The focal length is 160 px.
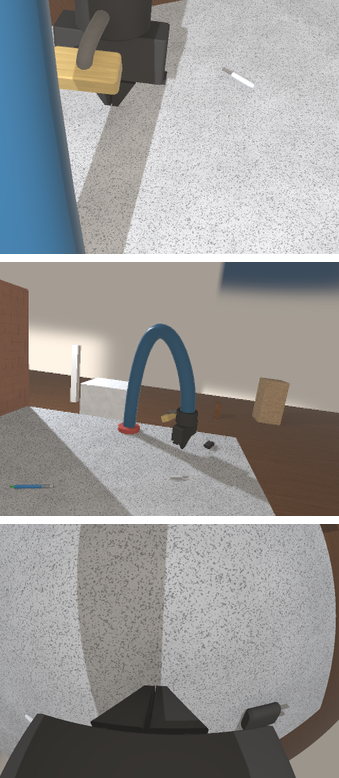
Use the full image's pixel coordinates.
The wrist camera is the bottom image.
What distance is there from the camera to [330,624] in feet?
0.357

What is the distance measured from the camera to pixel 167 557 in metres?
0.081

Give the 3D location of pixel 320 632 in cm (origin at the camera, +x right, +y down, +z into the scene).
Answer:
(16.1, -1.9, 11.2)

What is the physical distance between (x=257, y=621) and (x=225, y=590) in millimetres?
35

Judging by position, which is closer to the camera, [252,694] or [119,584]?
[119,584]

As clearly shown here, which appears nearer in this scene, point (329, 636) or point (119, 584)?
point (119, 584)

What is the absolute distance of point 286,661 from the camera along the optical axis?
12.2 centimetres

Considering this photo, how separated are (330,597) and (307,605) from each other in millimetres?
48

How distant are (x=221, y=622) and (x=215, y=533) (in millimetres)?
59

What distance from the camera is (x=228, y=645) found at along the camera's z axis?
109mm

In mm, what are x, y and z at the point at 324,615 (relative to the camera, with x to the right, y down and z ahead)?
(163, -37, 104)

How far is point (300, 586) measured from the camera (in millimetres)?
91

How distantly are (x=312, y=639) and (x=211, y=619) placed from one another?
12.2cm

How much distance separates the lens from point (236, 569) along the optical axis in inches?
3.37

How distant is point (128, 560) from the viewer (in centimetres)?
8.0

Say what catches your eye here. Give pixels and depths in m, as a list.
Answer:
- charger (262, 715): 0.129 m

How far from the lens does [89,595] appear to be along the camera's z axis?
0.086 m

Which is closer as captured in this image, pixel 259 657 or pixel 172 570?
pixel 172 570
